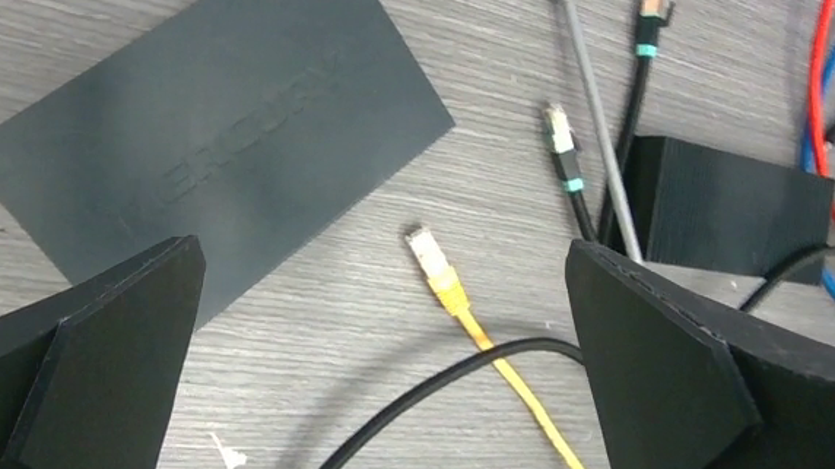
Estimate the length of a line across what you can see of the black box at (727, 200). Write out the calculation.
Actual size ≈ 6.5 cm
Edges: (717, 271), (734, 154)
Size in pixels = √((734 − 717)² + (271 − 154)²) = 118 px
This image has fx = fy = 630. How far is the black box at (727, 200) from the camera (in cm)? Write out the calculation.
Depth = focal length × actual size ÷ size in pixels = 630 × 6.5 ÷ 118 = 34.7 cm
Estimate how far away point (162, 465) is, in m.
0.258
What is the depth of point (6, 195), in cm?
21.1
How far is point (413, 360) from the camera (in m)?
0.302
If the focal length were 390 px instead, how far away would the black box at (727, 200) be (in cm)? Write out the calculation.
Depth = focal length × actual size ÷ size in pixels = 390 × 6.5 ÷ 118 = 21.5 cm
